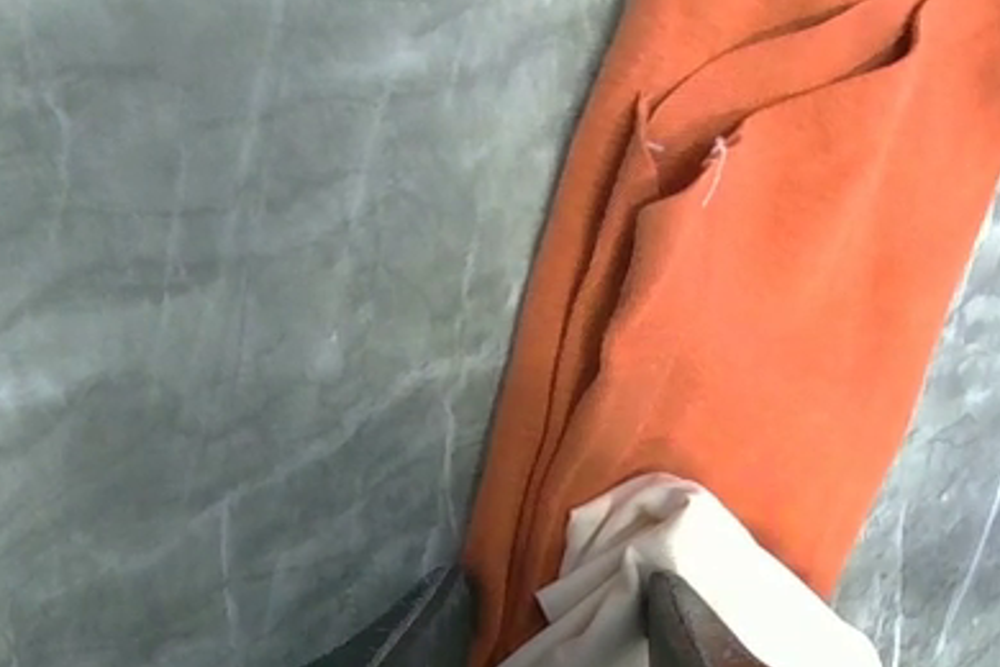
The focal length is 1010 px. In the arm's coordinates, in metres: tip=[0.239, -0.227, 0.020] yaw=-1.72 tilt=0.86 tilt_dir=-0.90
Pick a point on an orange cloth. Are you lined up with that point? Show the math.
Orange cloth: at (847, 29)
Going straight down, the gripper lands at: (536, 584)
Offset right in the image ≈ 0.053 m
Offset up in the image ≈ 0.082 m
Image right, in the arm's axes = (cos(yaw), sin(yaw)) = (cos(-1.72), sin(-1.72)) = (-0.149, -0.989)
Image up, in the arm's axes = (-sin(yaw), cos(yaw)) = (0.989, -0.149)
Move = offset right × image right + offset up × image up = 0.053 × (-0.149, -0.989) + 0.082 × (0.989, -0.149) = (0.073, -0.065) m
Target = tip + move = (0.239, -0.227) + (0.073, -0.065) = (0.312, -0.292) m
Length of the move = √(0.073² + (-0.065)²) = 0.098 m
Lined up (within 0.02 m)? 0.098 ≥ 0.02, so no
